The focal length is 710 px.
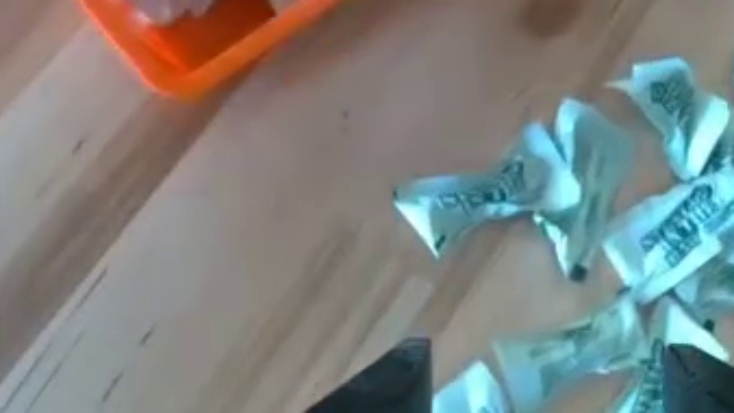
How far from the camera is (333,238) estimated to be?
232mm

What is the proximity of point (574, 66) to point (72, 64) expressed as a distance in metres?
0.161

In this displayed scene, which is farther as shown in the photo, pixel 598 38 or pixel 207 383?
pixel 598 38

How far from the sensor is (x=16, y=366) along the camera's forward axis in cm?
21.6

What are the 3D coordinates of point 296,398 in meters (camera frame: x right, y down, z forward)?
(-0.022, 0.061, 0.226)

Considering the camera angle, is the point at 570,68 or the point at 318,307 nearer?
the point at 318,307

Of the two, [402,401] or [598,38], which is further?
[598,38]

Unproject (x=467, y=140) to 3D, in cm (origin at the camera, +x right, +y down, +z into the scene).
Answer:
(3.5, -2.3, 24.2)

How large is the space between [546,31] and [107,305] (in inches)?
6.67

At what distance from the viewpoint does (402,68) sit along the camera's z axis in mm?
241

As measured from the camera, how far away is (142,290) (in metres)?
0.222

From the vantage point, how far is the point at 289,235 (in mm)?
230

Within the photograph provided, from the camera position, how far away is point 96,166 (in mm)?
223

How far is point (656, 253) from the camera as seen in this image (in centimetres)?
24.4

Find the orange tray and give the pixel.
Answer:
(207,46)

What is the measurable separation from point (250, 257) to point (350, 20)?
8.3 cm

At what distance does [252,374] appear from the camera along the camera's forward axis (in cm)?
22.5

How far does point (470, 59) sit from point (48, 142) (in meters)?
0.132
